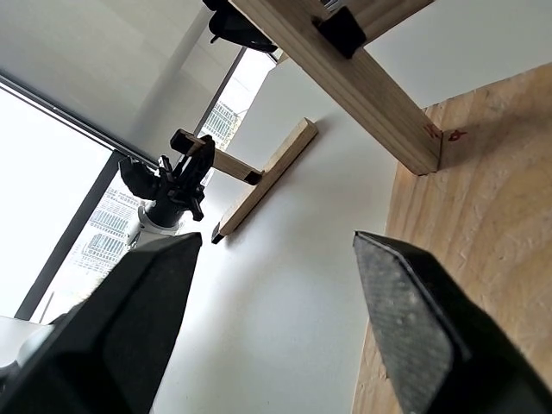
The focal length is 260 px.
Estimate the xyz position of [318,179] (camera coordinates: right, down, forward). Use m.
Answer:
(0.052, -0.052, 0.318)

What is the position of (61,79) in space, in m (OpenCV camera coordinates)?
(-0.956, -0.637, 1.162)

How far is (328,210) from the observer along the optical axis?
28.1cm

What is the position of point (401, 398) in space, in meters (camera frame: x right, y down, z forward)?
(0.034, 0.048, 0.071)

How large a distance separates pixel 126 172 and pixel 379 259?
0.31 metres

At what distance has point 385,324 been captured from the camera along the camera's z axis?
3.08 inches

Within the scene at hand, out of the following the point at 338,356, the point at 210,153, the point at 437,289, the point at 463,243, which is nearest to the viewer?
the point at 437,289

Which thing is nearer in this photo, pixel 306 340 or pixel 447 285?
pixel 447 285

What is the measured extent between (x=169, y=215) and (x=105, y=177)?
1.24m

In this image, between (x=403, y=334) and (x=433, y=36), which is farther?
(x=433, y=36)

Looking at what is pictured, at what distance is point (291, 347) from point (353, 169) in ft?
0.62

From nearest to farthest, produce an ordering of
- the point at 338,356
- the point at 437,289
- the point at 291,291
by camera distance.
the point at 437,289
the point at 338,356
the point at 291,291

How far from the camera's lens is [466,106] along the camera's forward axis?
0.617 feet

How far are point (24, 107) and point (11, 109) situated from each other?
0.05m

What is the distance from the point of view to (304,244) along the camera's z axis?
0.28 metres

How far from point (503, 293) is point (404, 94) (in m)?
0.14

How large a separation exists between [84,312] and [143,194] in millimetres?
300

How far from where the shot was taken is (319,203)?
29.7 centimetres

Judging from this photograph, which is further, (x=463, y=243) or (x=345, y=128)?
(x=345, y=128)

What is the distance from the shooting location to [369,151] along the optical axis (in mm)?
274

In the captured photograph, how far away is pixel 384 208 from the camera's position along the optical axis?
22.9 cm

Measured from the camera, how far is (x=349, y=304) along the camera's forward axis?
212mm

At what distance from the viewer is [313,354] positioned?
21.6 centimetres
